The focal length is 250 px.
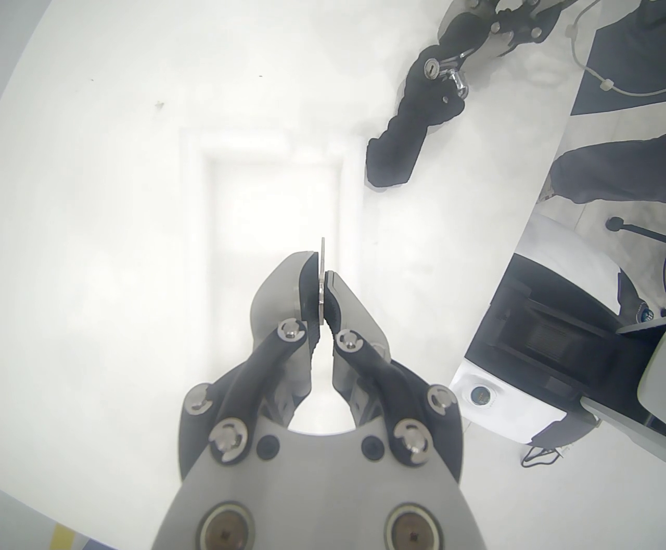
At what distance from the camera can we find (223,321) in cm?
26.1

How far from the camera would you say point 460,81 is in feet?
0.778

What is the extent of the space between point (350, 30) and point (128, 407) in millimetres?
480

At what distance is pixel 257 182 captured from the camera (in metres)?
0.258

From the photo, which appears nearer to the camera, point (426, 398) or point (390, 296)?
point (426, 398)

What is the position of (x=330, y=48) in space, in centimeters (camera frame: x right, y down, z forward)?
(0.7, -24.0, 25.3)

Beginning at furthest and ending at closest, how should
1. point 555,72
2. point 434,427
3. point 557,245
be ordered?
point 557,245, point 555,72, point 434,427

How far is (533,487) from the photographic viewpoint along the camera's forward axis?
1.102 meters

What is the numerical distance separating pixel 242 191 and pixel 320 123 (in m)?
0.109

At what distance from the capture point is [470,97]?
26.8 cm

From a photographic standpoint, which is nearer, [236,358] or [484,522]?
[236,358]

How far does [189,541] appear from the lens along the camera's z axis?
4.2 cm

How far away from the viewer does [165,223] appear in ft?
0.834

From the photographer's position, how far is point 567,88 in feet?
0.901

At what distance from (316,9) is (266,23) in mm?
56

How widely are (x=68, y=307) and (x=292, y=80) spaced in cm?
34.0

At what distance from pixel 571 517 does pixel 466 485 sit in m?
0.804

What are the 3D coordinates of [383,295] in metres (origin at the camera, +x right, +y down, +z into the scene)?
(0.067, 0.023, 0.279)

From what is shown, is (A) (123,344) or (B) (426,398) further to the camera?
(A) (123,344)

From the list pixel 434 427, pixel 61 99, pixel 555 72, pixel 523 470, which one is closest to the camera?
pixel 434 427

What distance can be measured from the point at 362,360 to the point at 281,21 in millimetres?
343

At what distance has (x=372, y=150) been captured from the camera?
24.9 centimetres

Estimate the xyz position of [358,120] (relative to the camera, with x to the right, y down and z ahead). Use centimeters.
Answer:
(3.8, -16.5, 26.2)
